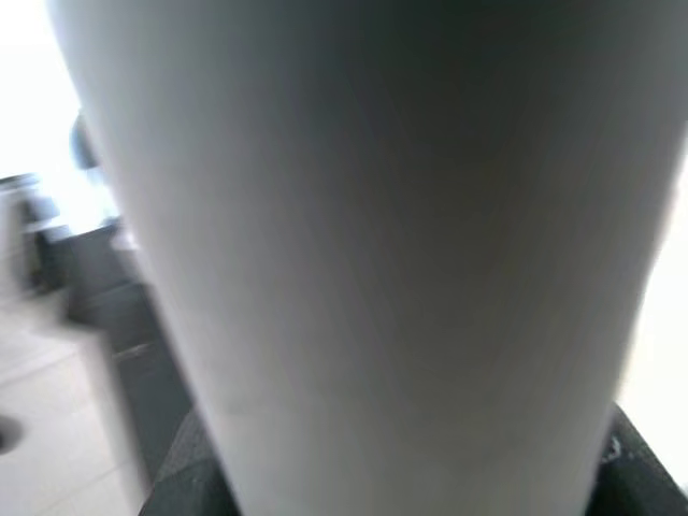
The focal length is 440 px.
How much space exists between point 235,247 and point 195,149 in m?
0.011

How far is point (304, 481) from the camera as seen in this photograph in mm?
60

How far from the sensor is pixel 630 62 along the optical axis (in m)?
0.038

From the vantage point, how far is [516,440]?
5.6cm

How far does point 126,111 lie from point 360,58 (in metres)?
0.025

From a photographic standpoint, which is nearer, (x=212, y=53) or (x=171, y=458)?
(x=212, y=53)

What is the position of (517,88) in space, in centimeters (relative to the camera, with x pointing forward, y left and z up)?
(3.7, -1.5, 1.4)

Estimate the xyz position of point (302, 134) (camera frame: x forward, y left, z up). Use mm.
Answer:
(39, 4, 11)

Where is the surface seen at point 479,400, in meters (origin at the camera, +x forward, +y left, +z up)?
(0.052, -0.016, -0.018)

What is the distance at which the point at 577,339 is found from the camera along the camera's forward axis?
0.165 ft

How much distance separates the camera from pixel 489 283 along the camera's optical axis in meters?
0.045

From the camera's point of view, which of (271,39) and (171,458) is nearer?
(271,39)

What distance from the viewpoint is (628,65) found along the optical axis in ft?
0.125

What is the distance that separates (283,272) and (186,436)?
37 mm

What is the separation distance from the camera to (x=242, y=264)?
4.6 centimetres

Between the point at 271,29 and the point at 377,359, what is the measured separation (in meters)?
0.034

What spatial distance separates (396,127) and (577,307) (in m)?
0.029

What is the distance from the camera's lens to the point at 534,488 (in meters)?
0.061

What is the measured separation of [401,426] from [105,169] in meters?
0.047

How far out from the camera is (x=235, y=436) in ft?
0.202
